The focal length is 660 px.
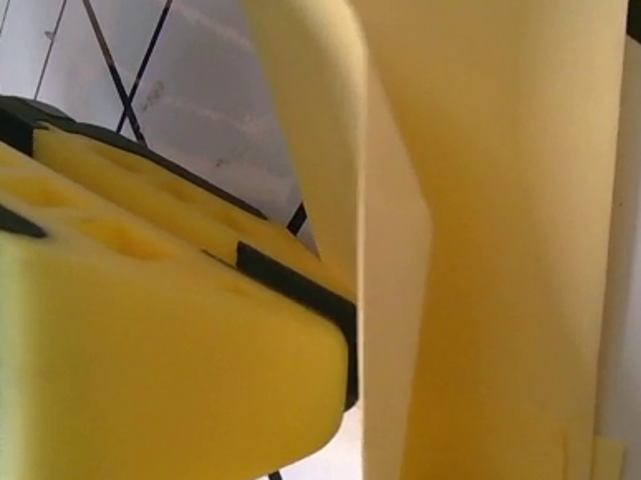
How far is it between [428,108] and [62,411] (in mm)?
68

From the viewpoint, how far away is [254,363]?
73mm

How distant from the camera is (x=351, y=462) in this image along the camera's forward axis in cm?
11.0

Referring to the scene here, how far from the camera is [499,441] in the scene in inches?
3.40

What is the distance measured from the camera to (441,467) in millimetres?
92

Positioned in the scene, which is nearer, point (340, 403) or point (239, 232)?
point (340, 403)

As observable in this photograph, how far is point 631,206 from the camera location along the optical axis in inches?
3.03

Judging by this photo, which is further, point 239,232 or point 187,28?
point 187,28

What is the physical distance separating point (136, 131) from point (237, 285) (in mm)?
142

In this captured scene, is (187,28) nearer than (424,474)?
No

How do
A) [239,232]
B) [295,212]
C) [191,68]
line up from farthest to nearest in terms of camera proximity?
[191,68]
[295,212]
[239,232]

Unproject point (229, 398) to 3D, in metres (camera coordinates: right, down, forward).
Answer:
(-0.010, 0.017, 0.072)

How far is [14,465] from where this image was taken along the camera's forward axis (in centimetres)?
6.1

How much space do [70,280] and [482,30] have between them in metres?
0.067

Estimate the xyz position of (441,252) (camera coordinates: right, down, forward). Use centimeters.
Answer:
(1.8, 0.2, 9.7)

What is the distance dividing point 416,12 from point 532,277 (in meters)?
0.048

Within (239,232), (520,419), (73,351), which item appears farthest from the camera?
(239,232)

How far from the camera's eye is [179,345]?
0.224ft

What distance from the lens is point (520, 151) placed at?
9.0cm

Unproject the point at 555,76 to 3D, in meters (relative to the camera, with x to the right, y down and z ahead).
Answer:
(0.031, -0.022, 0.087)

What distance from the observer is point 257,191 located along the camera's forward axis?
146 mm

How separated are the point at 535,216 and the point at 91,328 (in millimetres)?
57

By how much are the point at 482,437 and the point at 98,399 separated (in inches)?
2.05
